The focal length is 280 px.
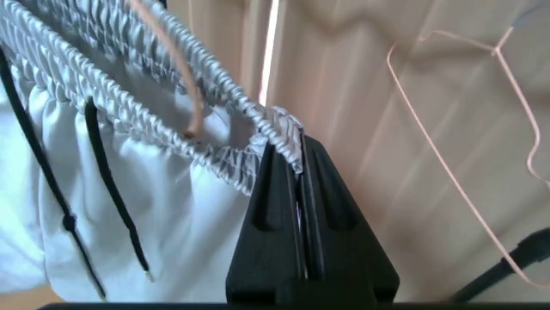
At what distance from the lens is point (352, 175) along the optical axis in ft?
2.485

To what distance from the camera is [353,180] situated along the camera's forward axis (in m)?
0.769

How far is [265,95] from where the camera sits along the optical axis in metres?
0.682
